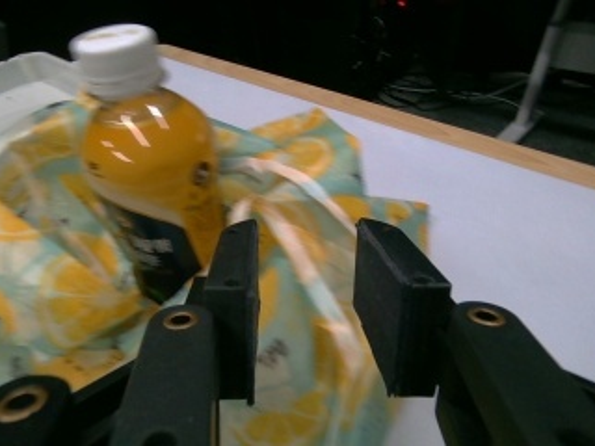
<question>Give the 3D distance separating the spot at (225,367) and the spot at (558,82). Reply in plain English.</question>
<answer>Straight-line distance, the spot at (225,367) to the spot at (558,82): 220 cm.</answer>
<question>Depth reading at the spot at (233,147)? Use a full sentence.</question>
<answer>The spot at (233,147) sits 21 cm from the camera.</answer>
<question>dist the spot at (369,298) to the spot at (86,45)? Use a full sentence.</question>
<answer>The 3D distance between the spot at (369,298) and the spot at (86,45) comes to 13 cm.</answer>
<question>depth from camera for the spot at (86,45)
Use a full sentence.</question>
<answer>In this image, the depth of the spot at (86,45) is roughly 14 cm.</answer>
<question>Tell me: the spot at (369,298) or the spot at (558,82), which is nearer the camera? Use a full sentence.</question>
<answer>Of the spot at (369,298) and the spot at (558,82), the lower depth value goes to the spot at (369,298).</answer>
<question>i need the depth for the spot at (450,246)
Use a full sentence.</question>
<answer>The camera is separated from the spot at (450,246) by 29 cm.</answer>
